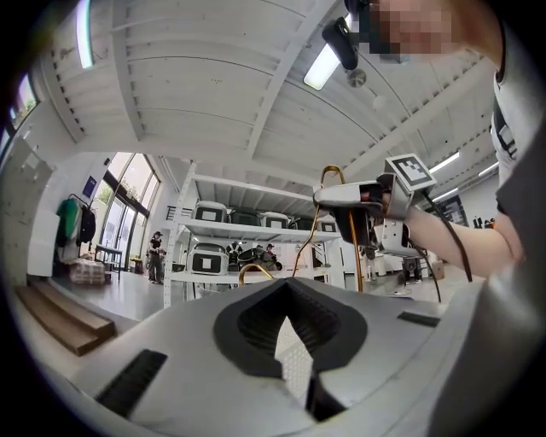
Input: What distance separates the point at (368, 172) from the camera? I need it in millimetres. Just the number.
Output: 2482
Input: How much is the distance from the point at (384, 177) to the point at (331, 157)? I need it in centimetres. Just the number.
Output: 238.0
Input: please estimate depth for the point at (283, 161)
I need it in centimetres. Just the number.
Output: 220.5
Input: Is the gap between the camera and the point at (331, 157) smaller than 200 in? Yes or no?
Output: yes
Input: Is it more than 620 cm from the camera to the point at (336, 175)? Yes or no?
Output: no
